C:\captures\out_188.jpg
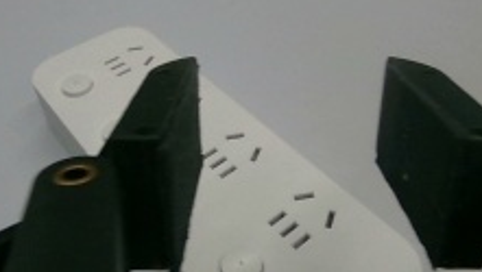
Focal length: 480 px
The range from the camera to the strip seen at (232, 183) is 19 cm.
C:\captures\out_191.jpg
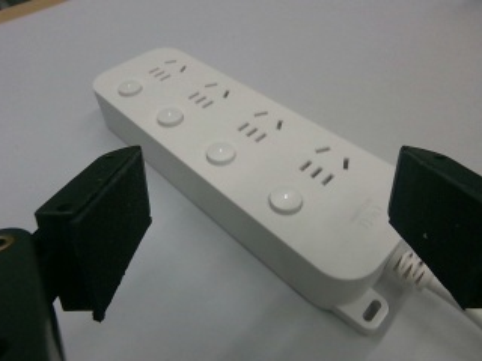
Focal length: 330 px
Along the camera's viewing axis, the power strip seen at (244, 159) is 16 cm out.
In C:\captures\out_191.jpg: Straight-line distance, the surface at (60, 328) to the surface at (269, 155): 12 cm.
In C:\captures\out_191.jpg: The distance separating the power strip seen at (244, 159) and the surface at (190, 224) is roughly 5 cm.
